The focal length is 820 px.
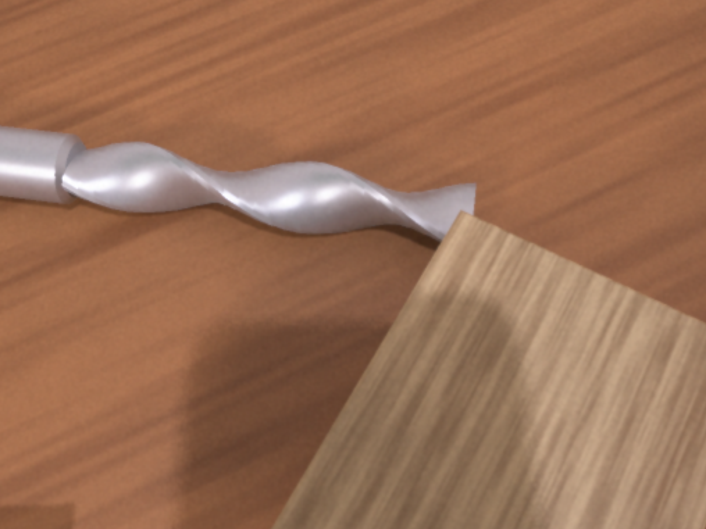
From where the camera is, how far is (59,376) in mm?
138

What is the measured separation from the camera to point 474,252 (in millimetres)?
115

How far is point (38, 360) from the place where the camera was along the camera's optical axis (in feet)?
0.46

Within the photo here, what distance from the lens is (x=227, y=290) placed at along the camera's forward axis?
14.4 centimetres

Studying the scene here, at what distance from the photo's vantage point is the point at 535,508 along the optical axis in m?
0.10

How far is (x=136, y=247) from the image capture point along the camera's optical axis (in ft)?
0.49

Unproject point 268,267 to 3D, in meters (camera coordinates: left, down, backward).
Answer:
(0.015, 0.000, -0.146)

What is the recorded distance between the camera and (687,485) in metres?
0.10

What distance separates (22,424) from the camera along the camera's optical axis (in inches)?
5.28

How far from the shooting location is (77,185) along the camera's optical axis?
144mm
